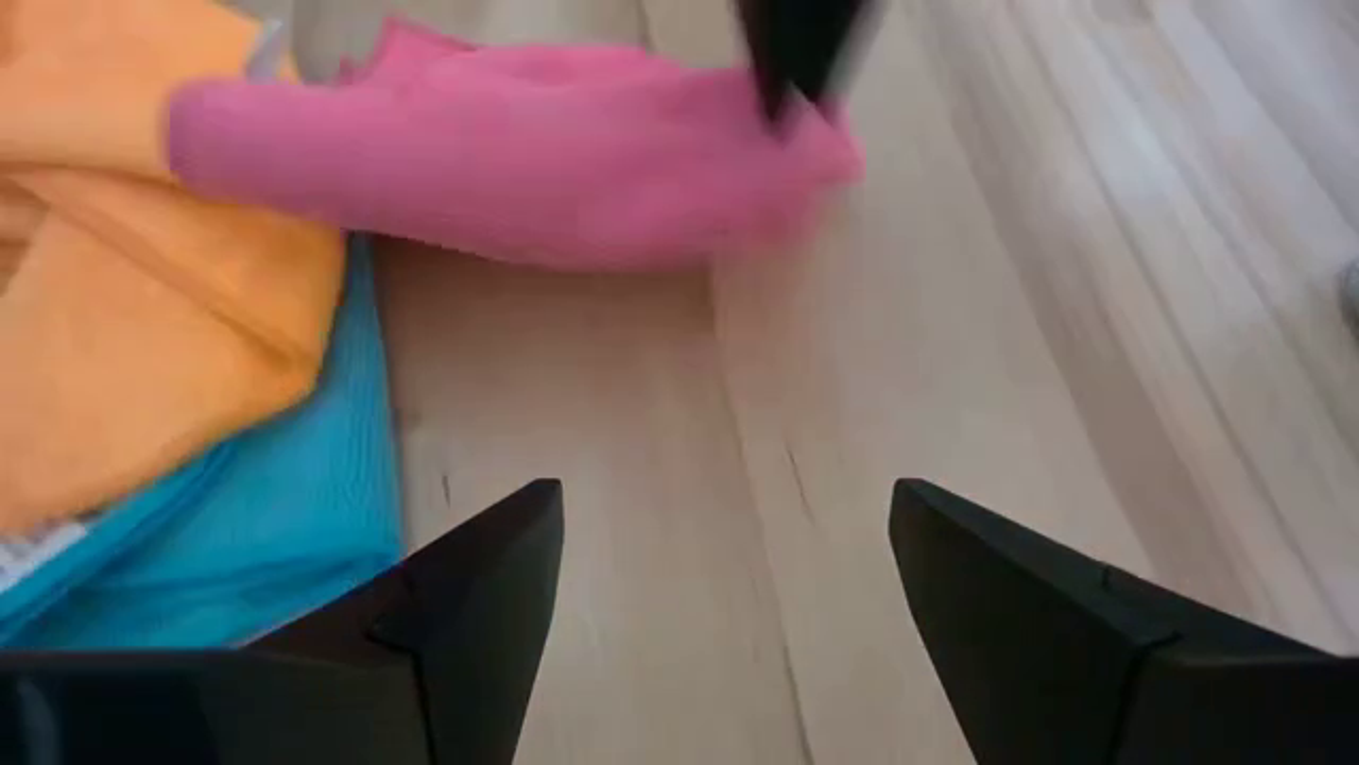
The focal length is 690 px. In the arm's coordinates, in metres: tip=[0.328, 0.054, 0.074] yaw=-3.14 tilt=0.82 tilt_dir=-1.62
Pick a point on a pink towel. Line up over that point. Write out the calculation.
Pink towel: at (544, 156)
Spot straight below the gripper: (698, 599)
Error right in the picture: about -0.043 m
Error up in the picture: about 0.091 m
Picture right, in the arm's axes = (cos(yaw), sin(yaw)) = (cos(-3.14), sin(-3.14)) = (-1.000, -0.002)
Picture up, in the arm's axes = (-sin(yaw), cos(yaw)) = (0.002, -1.000)
Move = error right * picture right + error up * picture up = -0.043 * (-1.000, -0.002) + 0.091 * (0.002, -1.000) = (0.043, -0.091) m
New position = tip + move = (0.328, 0.054) + (0.043, -0.091) = (0.371, -0.037) m
Distance to move = sqrt(0.043^2 + (-0.091)^2) = 0.101 m
Lined up to begin with (within 0.02 m)? 0.101 >= 0.02, so no
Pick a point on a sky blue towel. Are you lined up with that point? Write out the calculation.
Sky blue towel: at (219, 553)
Spot straight below the gripper: (698, 599)
Error right in the picture: about -0.122 m
Error up in the picture: about 0.006 m
Picture right, in the arm's axes = (cos(yaw), sin(yaw)) = (cos(-3.14), sin(-3.14)) = (-1.000, -0.002)
Picture up, in the arm's axes = (-sin(yaw), cos(yaw)) = (0.002, -1.000)
Move = error right * picture right + error up * picture up = -0.122 * (-1.000, -0.002) + 0.006 * (0.002, -1.000) = (0.122, -0.006) m
New position = tip + move = (0.328, 0.054) + (0.122, -0.006) = (0.450, 0.048) m
Distance to move = sqrt(0.122^2 + (-0.006)^2) = 0.122 m
Lined up (within 0.02 m)? 0.122 >= 0.02, so no
